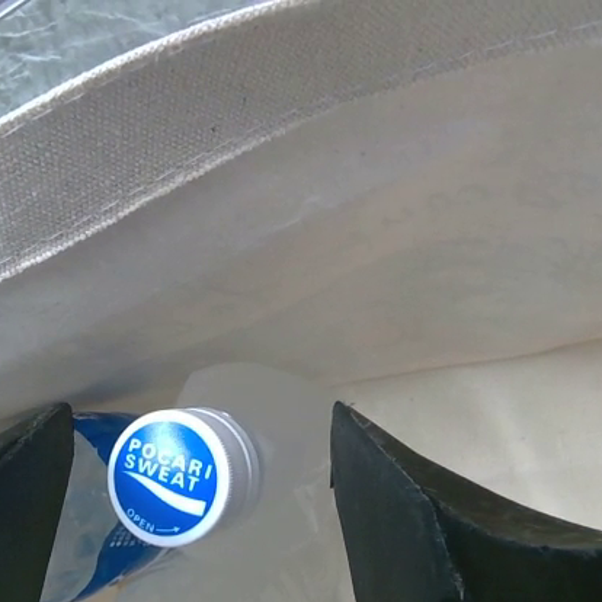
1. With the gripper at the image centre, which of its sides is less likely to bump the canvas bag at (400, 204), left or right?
Left.
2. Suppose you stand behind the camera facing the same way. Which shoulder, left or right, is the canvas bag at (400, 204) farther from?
Left.
